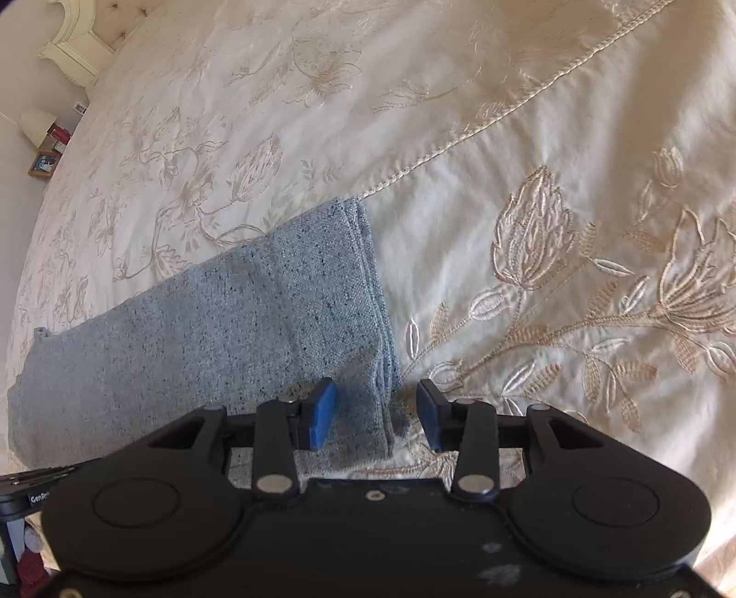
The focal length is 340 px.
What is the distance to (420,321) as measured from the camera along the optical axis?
0.535 feet

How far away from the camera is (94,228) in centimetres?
36.6

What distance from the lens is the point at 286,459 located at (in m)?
0.065

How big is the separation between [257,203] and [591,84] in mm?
235

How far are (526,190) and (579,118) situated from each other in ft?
0.164

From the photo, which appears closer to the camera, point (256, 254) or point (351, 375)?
point (351, 375)

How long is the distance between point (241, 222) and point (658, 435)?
0.284 metres

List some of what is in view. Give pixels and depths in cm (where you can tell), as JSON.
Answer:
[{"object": "white headboard", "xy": [74, 36]}, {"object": "cream embroidered bedspread", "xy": [552, 229], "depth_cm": 13.8}, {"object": "pants", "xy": [221, 340], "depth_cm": 20.5}, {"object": "lamp", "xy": [39, 129]}]

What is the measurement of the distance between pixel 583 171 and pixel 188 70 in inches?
23.59

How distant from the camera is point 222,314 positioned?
209mm

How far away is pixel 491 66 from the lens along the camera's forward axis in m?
0.179

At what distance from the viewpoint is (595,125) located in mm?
124

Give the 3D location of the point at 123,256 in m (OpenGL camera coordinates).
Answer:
(-0.287, 0.056, -0.308)

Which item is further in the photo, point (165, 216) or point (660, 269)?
point (165, 216)

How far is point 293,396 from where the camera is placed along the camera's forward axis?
6.93 inches

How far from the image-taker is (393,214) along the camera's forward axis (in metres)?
0.179

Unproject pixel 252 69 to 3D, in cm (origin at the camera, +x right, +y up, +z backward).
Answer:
(-14.6, 27.7, -31.3)

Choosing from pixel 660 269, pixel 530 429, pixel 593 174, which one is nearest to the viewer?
pixel 530 429
